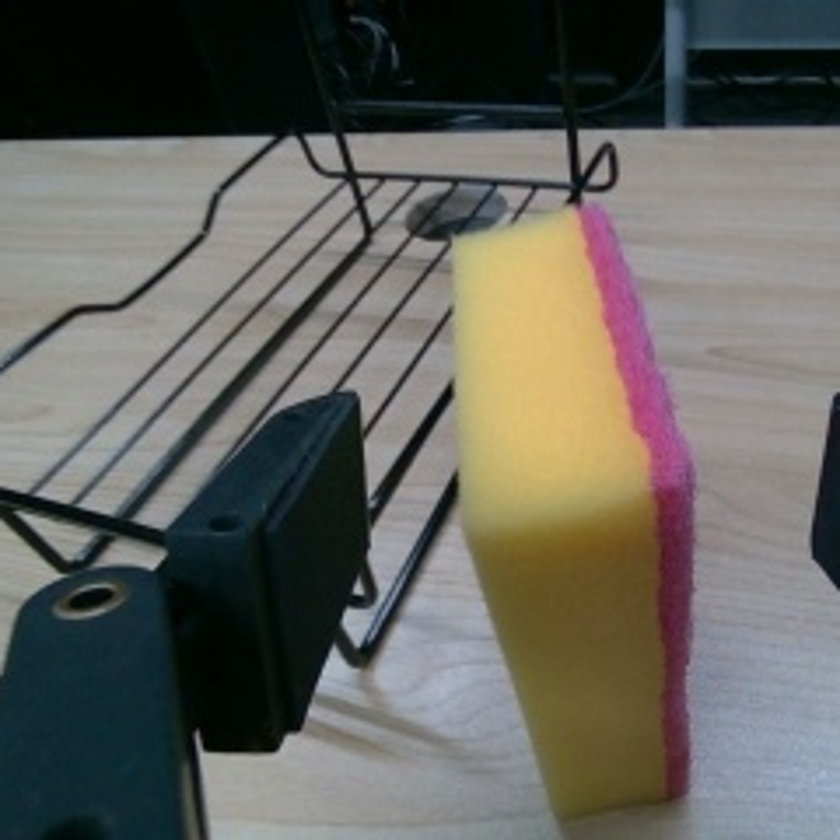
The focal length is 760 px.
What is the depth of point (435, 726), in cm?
18.8
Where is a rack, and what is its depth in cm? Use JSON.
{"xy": [306, 285], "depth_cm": 34.1}
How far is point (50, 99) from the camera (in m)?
1.307
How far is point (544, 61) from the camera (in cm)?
164.2
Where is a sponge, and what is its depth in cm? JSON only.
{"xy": [575, 460], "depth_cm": 9.6}
